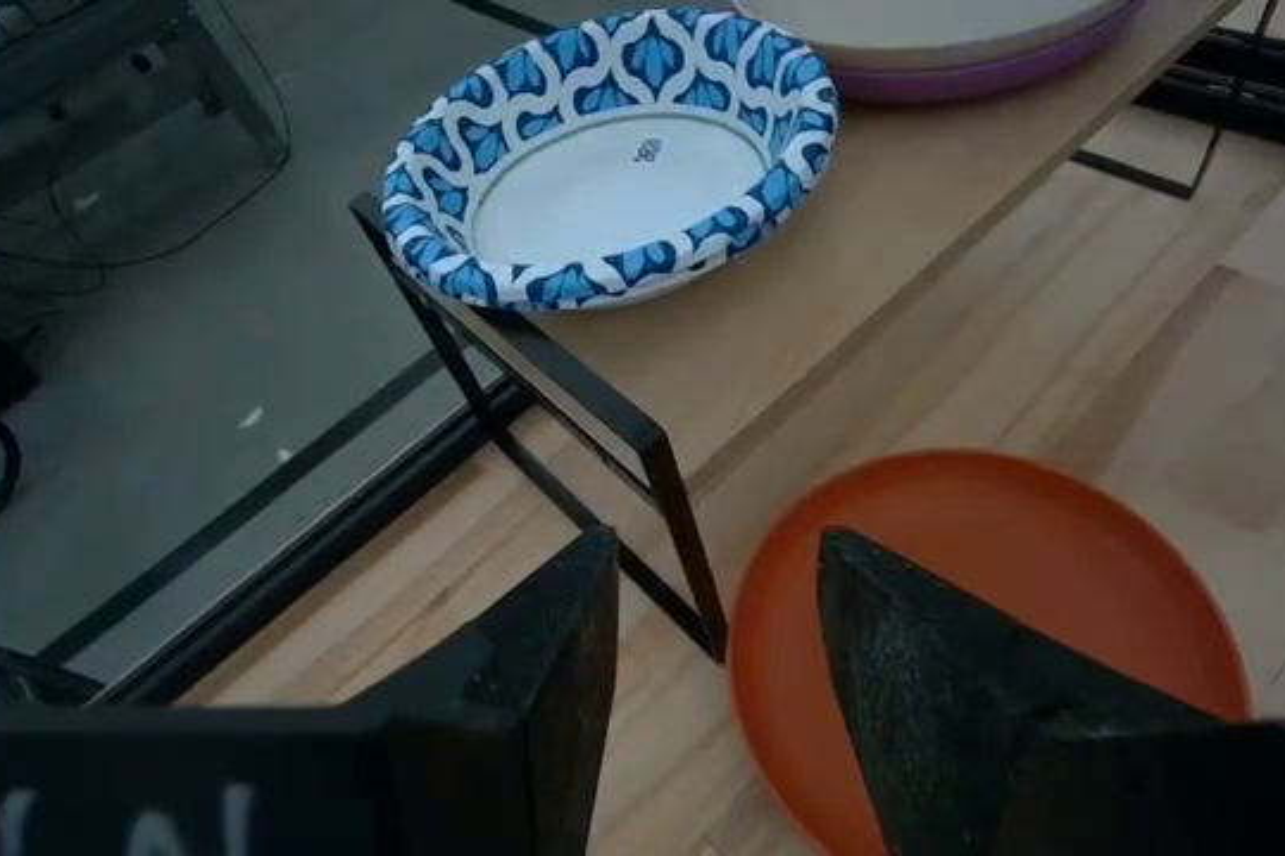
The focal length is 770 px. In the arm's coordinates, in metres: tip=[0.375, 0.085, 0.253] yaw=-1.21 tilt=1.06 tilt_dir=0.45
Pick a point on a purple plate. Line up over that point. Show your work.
Purple plate: at (1012, 70)
Going straight down, the gripper lands: below the image
Offset right in the image ≈ 0.124 m
Offset up in the image ≈ 0.262 m
Image right, in the arm's axes = (cos(yaw), sin(yaw)) = (cos(-1.21), sin(-1.21)) = (0.353, -0.936)
Image up, in the arm's axes = (-sin(yaw), cos(yaw)) = (0.936, 0.353)
Move = offset right * image right + offset up * image up = 0.124 * (0.353, -0.936) + 0.262 * (0.936, 0.353) = (0.289, -0.024) m
Goal = tip + move = (0.375, 0.085) + (0.289, -0.024) = (0.664, 0.061) m
Distance to move = sqrt(0.289^2 + (-0.024)^2) = 0.290 m
Already lined up (within 0.02 m)? 0.290 >= 0.02, so no
